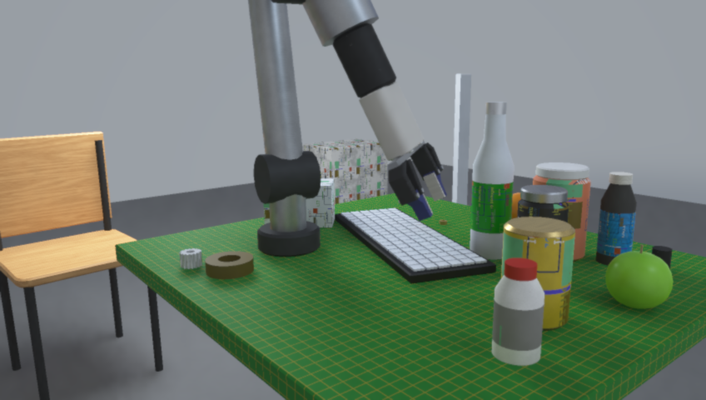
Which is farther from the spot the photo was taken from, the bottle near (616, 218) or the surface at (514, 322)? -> The bottle near (616, 218) is the farther one.
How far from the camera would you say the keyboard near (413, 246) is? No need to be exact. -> Estimated at 84 cm.
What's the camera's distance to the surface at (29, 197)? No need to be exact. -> Estimated at 201 cm.
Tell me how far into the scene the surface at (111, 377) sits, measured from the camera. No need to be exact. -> Estimated at 200 cm.
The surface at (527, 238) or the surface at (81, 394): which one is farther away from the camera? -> The surface at (81, 394), it's more distant.
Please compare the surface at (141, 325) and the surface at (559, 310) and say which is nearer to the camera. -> It looks like the surface at (559, 310) is nearer.
